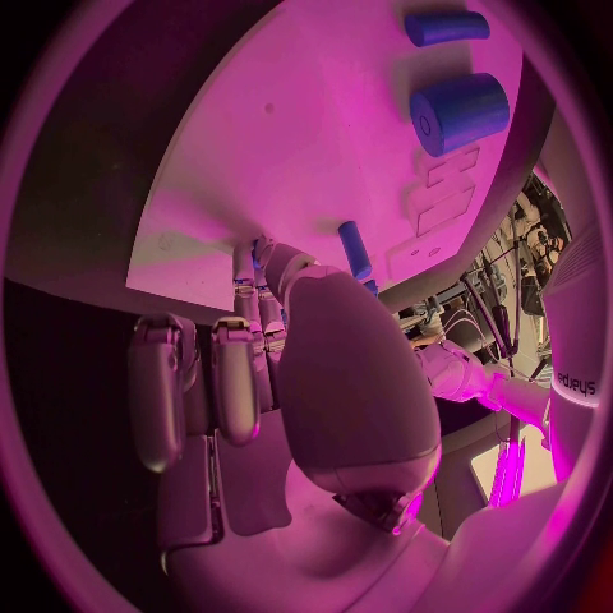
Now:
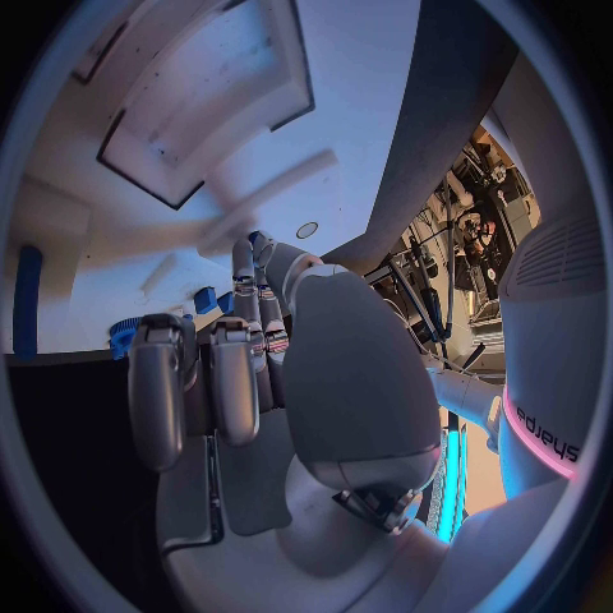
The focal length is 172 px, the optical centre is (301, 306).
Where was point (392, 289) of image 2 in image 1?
[462, 308]
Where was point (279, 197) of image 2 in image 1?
[434, 235]
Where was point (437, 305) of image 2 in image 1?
[506, 322]
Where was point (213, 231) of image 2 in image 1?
[402, 247]
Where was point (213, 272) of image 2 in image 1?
[384, 271]
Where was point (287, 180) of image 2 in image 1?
[439, 228]
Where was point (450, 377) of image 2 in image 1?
[514, 383]
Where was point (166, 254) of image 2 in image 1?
[376, 255]
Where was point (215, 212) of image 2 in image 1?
[408, 238]
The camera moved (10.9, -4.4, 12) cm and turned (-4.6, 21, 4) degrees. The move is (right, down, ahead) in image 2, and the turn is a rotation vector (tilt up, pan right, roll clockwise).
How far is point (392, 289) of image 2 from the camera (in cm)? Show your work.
In image 1: (462, 308)
Lens distortion: too large to triangulate
Depth by eye ≈ 140.5 cm
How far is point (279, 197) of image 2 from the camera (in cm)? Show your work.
In image 1: (434, 235)
Lens distortion: too large to triangulate
Depth by eye ≈ 10.4 cm
